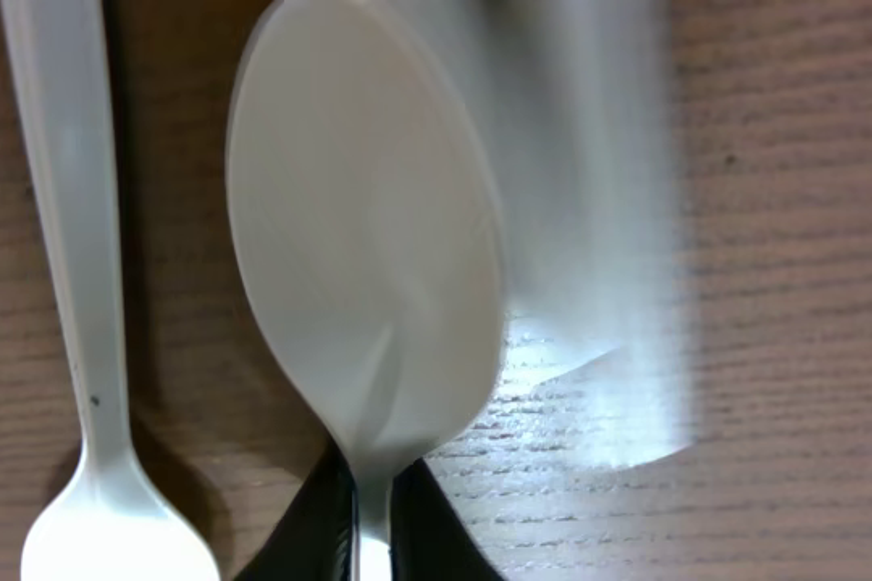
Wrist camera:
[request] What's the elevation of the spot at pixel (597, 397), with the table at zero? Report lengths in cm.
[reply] 0.0
